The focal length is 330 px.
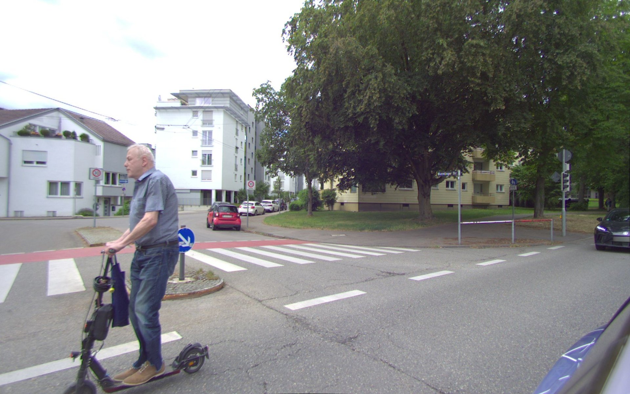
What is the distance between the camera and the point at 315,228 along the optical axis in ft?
62.4

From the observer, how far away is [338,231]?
685 inches

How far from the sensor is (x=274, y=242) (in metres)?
13.1

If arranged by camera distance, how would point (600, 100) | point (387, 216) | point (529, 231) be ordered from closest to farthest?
point (529, 231), point (600, 100), point (387, 216)

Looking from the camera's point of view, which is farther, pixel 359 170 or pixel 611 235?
pixel 359 170

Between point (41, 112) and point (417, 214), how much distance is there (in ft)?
124

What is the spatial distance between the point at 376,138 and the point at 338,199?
20439 mm

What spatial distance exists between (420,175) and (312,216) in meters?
8.71

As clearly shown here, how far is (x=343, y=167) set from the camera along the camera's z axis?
2209cm

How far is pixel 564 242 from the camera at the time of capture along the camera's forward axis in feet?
44.4

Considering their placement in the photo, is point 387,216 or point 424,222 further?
point 387,216

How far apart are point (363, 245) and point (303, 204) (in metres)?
21.7

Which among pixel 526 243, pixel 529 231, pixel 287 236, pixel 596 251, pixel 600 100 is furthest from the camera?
pixel 600 100

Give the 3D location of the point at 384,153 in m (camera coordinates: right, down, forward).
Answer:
(4.53, -2.33, 19.96)

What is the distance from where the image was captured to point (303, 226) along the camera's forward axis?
2006cm

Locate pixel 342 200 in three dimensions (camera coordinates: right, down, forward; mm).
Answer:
(3446, 710, 35029)

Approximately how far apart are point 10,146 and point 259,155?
22.9 m

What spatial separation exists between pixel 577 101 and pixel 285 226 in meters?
17.4

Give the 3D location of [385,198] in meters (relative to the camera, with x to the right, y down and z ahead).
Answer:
(7.55, 0.53, 32.98)

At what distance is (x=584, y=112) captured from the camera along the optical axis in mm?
16208

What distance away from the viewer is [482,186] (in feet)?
136

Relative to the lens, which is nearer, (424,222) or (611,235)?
(611,235)

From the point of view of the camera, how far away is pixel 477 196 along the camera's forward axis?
38858 mm
